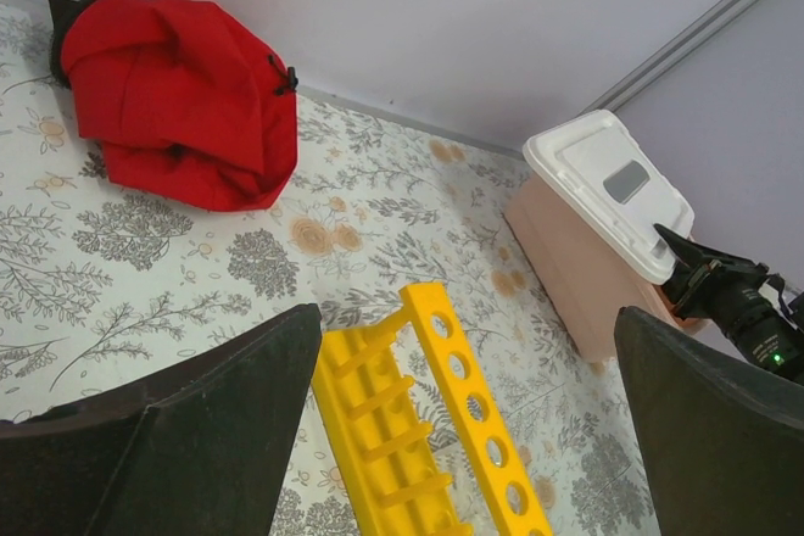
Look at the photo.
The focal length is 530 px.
Given the cloth located at 182,84 and the yellow rack located at 396,484, which one is farther from the end-effector's fingertips? The cloth.
Taking the yellow rack located at 396,484 as the fixed target, in which direction, right or left, must the floral-print table cover located at 113,279 travel within the frame? Right.
Within the camera frame, is the yellow rack located at 396,484 situated up or down from the floral-print table cover located at 113,279? Down.
